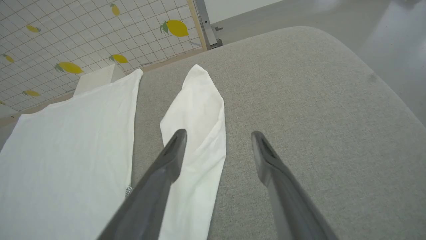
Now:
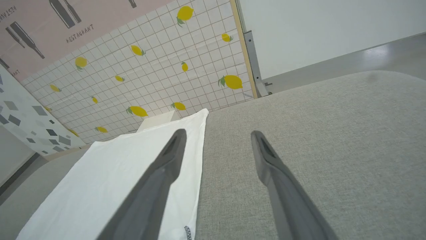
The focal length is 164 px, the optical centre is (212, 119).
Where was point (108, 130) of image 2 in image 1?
[40, 92]
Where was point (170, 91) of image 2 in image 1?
[105, 41]
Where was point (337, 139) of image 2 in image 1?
[245, 102]
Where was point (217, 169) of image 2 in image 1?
[147, 136]
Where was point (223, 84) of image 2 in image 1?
[166, 30]
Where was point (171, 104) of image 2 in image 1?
[110, 57]
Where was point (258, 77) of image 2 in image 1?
[206, 21]
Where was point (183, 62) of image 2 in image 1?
[112, 3]
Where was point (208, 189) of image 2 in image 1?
[140, 155]
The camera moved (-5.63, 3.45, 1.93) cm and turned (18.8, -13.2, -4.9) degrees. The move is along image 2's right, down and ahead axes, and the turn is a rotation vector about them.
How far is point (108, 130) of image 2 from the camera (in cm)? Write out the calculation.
In image 1: (40, 92)
Lens distortion: too large to triangulate
Estimated depth ≈ 111.3 cm
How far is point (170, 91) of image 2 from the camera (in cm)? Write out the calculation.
In image 1: (105, 41)
Lens distortion: small
Without the rotation = (105, 41) rotated by (-18.8, 13.2, 4.9) degrees = (163, 99)
Parallax in y = 99 - 91 = 8 px, too small to triangulate
Estimated depth ≈ 90.4 cm
